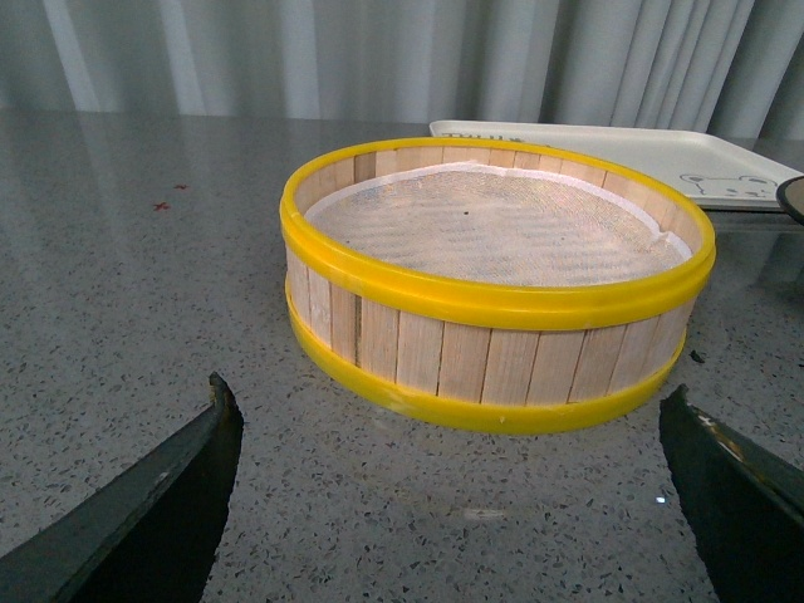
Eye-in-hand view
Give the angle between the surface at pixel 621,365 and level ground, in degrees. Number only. 89
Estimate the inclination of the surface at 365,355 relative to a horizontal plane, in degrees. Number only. 90
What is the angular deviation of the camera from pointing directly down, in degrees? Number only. 59
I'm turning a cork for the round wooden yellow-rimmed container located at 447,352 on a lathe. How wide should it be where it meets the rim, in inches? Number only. 8
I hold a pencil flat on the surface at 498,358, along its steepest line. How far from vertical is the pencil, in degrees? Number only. 0
